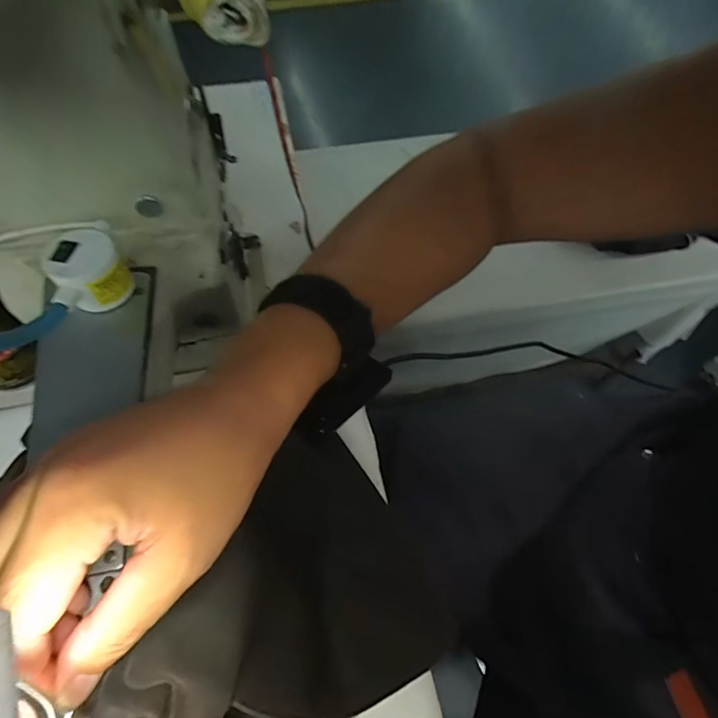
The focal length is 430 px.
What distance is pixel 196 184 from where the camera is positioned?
28.6 centimetres

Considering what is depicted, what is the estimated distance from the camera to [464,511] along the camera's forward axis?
1.537ft

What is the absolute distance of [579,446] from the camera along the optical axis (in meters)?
0.449

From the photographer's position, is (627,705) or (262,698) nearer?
(262,698)

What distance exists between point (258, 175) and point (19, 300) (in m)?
0.486

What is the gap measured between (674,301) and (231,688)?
2.900ft

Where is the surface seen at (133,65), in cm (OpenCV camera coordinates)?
(-11.3, -14.7, 21.5)

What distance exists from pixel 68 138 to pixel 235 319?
0.157 metres

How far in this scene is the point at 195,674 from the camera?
0.170 metres

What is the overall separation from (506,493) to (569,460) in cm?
7.4

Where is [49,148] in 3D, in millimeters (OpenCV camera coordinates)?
(-169, -115, 234)

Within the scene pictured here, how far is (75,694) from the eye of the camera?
15.5 centimetres

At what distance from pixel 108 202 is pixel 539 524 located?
47.5 cm

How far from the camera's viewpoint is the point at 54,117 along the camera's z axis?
0.223 meters

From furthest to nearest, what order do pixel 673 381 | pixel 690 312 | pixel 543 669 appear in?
1. pixel 673 381
2. pixel 690 312
3. pixel 543 669

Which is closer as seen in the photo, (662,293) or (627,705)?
(627,705)

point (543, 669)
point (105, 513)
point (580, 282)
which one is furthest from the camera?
point (580, 282)

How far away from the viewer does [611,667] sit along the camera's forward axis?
382 mm

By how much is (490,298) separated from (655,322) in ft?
1.436

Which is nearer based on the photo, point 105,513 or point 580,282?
point 105,513

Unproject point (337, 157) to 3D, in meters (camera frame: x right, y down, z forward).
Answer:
(-0.043, -0.397, 0.849)

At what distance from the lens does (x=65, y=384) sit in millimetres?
233

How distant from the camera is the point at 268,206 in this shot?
74.5 centimetres
